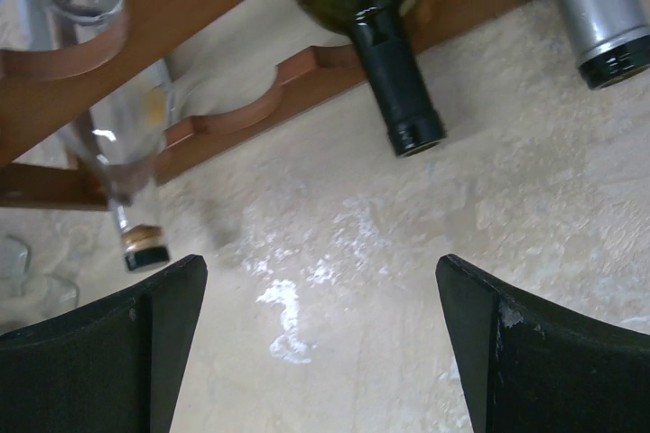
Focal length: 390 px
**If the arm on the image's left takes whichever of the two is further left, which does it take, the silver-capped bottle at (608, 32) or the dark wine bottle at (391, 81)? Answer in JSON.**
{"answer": "the dark wine bottle"}

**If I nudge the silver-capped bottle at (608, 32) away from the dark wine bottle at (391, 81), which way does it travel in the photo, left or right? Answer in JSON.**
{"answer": "right"}

